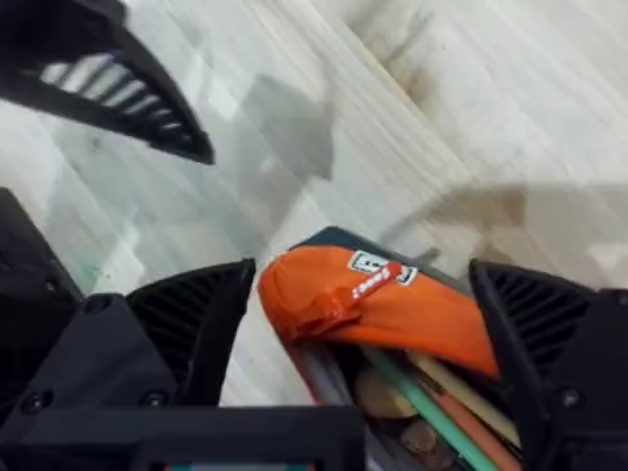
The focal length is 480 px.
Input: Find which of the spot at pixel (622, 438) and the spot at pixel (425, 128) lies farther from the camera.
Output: The spot at pixel (425, 128).
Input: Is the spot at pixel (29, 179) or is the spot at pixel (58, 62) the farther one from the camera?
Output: The spot at pixel (29, 179).
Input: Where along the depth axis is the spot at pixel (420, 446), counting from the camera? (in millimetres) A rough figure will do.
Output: Around 286 mm.
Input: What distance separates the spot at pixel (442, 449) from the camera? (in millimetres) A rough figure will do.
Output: Around 282 mm.
